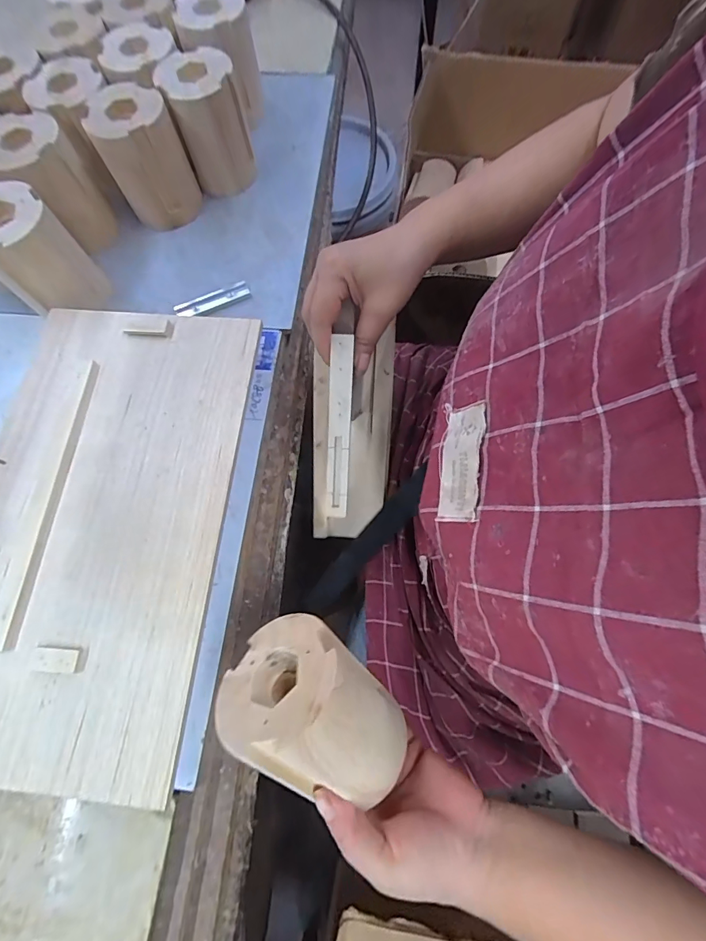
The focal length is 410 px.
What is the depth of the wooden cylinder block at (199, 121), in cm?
44.5
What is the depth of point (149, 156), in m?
0.401
